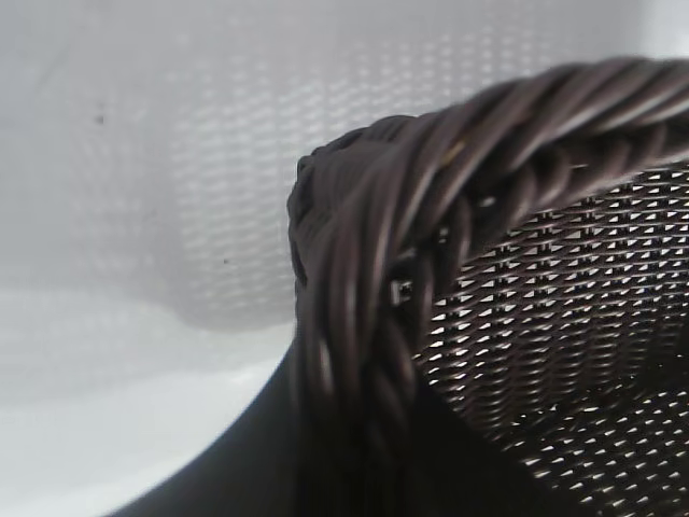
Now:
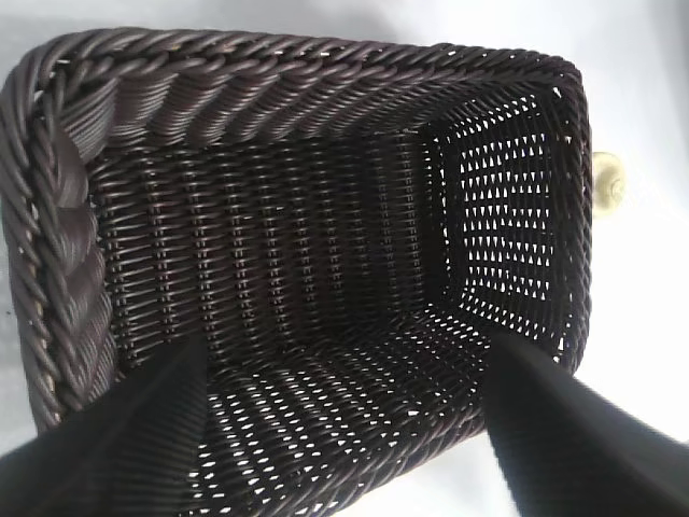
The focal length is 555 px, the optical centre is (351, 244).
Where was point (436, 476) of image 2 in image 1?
hidden
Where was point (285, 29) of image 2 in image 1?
out of view
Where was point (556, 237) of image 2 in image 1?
out of view
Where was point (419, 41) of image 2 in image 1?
out of view
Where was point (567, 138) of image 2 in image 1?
out of view
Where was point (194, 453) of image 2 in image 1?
on the gripper
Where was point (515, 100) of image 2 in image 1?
out of view
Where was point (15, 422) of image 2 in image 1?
[226, 374]
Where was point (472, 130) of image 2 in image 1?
out of view
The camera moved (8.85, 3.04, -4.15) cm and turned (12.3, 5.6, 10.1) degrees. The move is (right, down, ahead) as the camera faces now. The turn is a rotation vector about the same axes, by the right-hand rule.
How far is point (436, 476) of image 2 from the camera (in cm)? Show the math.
Same point in image 1: hidden, so can't triangulate
Depth by eye: about 38.9 cm
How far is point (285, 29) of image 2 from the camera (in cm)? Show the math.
Same point in image 1: out of view, so can't triangulate
Depth by eye: about 30.5 cm
